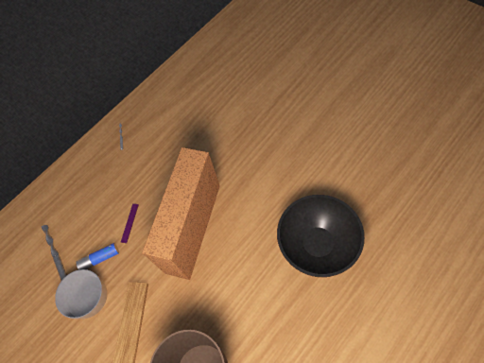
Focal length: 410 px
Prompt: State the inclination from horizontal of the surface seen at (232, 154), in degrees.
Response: About 0°.

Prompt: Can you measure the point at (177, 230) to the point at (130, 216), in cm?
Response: About 18.9 cm.

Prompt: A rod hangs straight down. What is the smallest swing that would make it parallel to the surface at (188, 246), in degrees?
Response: About 0°.

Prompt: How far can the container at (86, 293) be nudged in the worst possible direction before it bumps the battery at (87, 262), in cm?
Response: About 0.6 cm.

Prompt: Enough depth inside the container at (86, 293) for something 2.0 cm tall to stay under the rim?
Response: Yes.

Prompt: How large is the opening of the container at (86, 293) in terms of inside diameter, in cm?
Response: About 7.5 cm.

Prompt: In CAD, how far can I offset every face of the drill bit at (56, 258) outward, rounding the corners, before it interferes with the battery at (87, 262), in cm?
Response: About 2.4 cm.

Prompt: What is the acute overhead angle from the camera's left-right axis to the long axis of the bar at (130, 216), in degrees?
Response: About 80°.

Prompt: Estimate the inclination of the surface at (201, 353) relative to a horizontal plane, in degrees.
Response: About 0°.

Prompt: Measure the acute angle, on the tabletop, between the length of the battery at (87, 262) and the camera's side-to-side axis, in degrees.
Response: About 26°.

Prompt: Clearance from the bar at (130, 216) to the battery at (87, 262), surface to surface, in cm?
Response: About 0.9 cm.

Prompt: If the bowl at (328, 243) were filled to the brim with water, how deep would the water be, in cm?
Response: About 4.1 cm.

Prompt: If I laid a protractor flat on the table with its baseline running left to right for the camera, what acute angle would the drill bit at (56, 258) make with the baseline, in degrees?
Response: About 60°.

